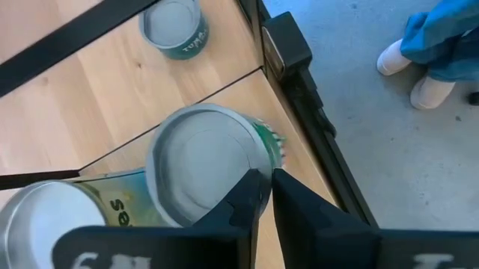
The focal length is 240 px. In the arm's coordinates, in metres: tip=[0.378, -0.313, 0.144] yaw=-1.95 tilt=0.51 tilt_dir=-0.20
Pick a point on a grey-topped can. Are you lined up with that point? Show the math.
Grey-topped can: pixel (206, 161)
Spot straight below the gripper: (265, 176)
Gap right in the picture ≈ -0.028 m
Gap up in the picture ≈ 0.008 m
Picture right, in the arm's axes = (cos(yaw), sin(yaw)) = (cos(-1.95), sin(-1.95)) = (-0.370, -0.929)
Picture up, in the arm's axes = (-sin(yaw), cos(yaw)) = (0.929, -0.370)
Move = gap right × picture right + gap up × picture up = -0.028 × (-0.370, -0.929) + 0.008 × (0.929, -0.370) = (0.018, 0.023) m
Target = tip + move = (0.378, -0.313) + (0.018, 0.023) = (0.396, -0.290) m
Length of the move = √(0.018² + 0.023²) = 0.029 m
Lined up (within 0.02 m)? 0.029 ≥ 0.02, so no
